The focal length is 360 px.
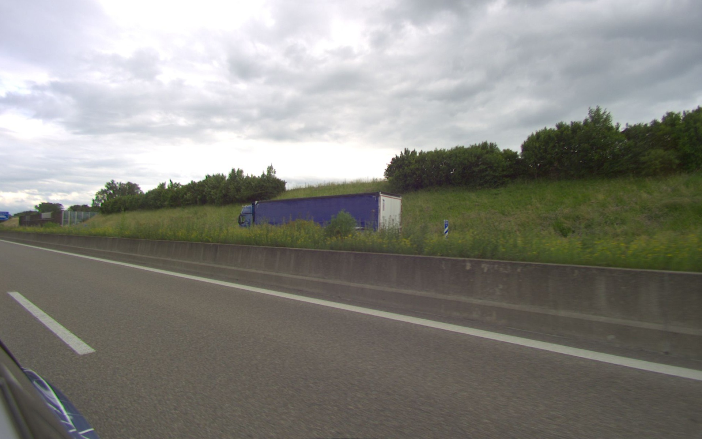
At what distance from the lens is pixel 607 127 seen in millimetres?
34424

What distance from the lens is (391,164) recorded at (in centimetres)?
5106

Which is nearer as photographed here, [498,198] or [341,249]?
[341,249]

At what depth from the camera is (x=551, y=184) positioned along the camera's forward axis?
37.0 metres

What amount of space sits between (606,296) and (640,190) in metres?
33.0

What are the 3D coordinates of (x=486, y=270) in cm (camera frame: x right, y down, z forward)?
(214, 77, 552)

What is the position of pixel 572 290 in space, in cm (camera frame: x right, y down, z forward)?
(297, 92, 479)

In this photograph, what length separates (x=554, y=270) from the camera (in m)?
4.96

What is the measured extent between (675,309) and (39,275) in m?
15.1

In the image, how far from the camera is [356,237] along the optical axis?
854cm

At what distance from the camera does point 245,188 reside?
73.5m

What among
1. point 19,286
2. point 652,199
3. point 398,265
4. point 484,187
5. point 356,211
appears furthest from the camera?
point 484,187

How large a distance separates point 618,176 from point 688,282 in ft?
120

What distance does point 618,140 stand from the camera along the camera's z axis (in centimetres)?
3337

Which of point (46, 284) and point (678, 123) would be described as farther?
point (678, 123)

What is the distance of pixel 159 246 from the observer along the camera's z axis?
43.8ft

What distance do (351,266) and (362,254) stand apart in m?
0.32

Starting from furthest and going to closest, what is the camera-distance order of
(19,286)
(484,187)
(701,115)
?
(484,187) → (701,115) → (19,286)

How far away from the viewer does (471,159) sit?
41.6 metres

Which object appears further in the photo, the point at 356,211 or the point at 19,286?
the point at 356,211

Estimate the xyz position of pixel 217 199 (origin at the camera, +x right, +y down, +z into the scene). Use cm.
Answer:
(-2715, -397, 7754)

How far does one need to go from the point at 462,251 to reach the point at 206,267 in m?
7.65

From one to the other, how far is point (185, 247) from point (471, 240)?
928 cm
